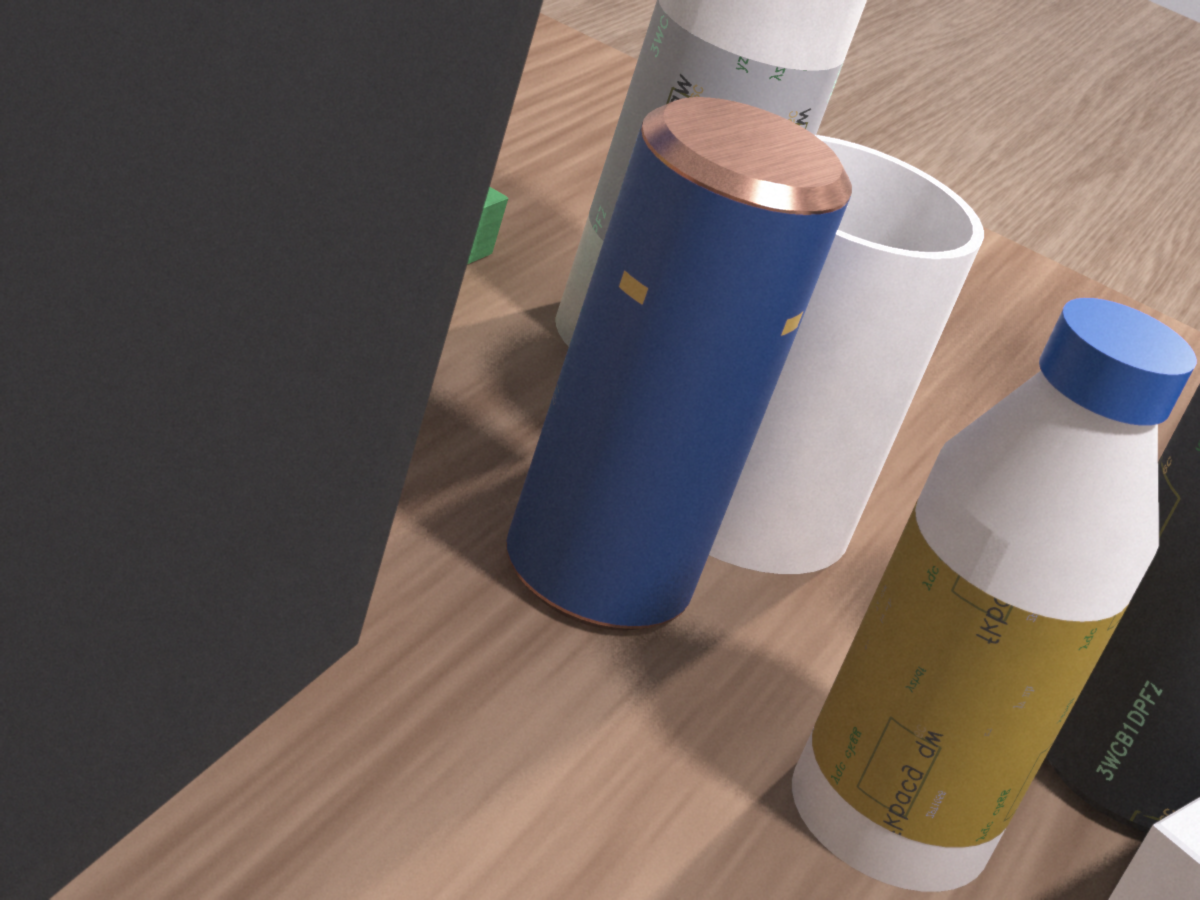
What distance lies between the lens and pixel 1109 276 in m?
3.239

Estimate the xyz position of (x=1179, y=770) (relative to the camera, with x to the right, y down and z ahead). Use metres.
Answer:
(0.146, 0.081, 0.497)

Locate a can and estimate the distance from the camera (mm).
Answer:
(674,359), 473 mm

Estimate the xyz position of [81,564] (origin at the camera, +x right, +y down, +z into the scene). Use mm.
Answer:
(-63, 14, 240)

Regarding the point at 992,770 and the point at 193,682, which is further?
the point at 992,770

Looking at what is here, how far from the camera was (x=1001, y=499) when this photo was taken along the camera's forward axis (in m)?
0.422

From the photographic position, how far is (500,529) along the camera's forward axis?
0.546 metres

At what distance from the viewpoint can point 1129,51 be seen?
437.4 centimetres

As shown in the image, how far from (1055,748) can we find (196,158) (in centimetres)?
35.9

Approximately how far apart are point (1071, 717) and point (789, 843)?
91 millimetres

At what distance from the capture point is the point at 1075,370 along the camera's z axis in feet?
1.355

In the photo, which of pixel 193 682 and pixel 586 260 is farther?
pixel 586 260

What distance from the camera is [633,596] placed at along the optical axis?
0.511 m

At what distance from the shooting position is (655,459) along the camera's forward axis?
0.488m

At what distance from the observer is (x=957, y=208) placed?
554 mm

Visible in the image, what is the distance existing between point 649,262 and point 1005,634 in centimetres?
12.0

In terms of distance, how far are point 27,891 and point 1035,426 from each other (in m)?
0.237

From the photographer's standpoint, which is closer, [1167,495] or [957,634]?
[957,634]
